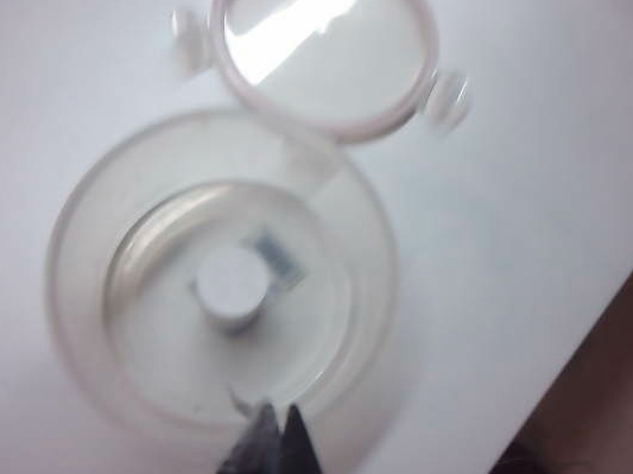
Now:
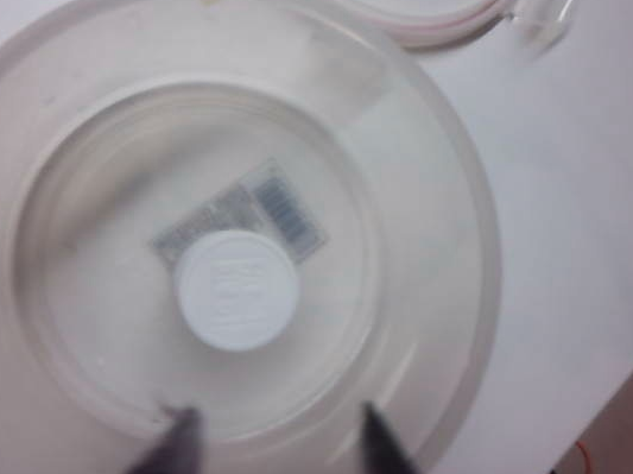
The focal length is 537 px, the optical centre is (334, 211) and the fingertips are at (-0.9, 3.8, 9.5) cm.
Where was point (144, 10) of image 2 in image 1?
[168, 136]
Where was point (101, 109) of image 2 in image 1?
[154, 204]
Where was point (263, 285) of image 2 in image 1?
[250, 277]
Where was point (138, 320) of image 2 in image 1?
[182, 336]
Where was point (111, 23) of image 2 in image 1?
[152, 147]
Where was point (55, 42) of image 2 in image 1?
[122, 162]
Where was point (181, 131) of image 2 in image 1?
[205, 211]
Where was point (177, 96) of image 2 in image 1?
[201, 189]
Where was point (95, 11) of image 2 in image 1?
[142, 141]
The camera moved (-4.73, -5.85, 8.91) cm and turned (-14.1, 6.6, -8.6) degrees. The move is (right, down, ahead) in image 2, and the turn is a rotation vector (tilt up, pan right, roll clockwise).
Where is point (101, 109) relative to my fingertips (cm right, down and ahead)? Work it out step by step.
Match in image 1: (154, 204)
Lens distortion: small
Without the rotation = (154, 204) rotated by (14.1, -6.6, 8.6) degrees = (87, 30)
Parallax in y = 30 - 109 = -79 px
Pixels from centre = 30 - 211 = -181 px
Depth = (focal length · move down - pixels from centre · move ahead) / parallax = (537 · (-5.85) - (-181) · 8.91) / (-79) = (-3141.45 - (-1612.71)) / (-79) = -1528.74 / (-79) = 19.4 cm
Right of the camera = (x - centre x) · depth / focal length = (101 - 334) · 19.4 / 537 = -8.4 cm
Down from the camera = (y - centre y) · depth / focal length = (109 - 211) · 19.4 / 537 = -3.7 cm
From the fingertips = (right, down, depth) - fingertips = (-8.4, -3.7, 19.4) - (-0.9, 3.8, 9.5) = (-7.5, -7.5, 9.9) cm
Between the fingers? no
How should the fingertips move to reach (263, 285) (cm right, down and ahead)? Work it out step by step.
Match in image 1: (250, 277)
Lens distortion: small
Without the rotation = (250, 277) rotated by (14.1, -6.6, 8.6) degrees = (186, 126)
Parallax in y = 126 - 285 = -159 px
Pixels from centre = 126 - 211 = -85 px
Depth = (focal length · move down - pixels from centre · move ahead) / parallax = (537 · (-5.85) - (-85) · 8.91) / (-159) = (-3141.45 - (-757.35)) / (-159) = -2384.1 / (-159) = 15.0 cm
Right of the camera = (x - centre x) · depth / focal length = (263 - 334) · 15.0 / 537 = -2.0 cm
Down from the camera = (y - centre y) · depth / focal length = (285 - 211) · 15.0 / 537 = 2.1 cm
From the fingertips = (right, down, depth) - fingertips = (-2.0, 2.1, 15.0) - (-0.9, 3.8, 9.5) = (-1.1, -1.7, 5.5) cm
Between the fingers? no
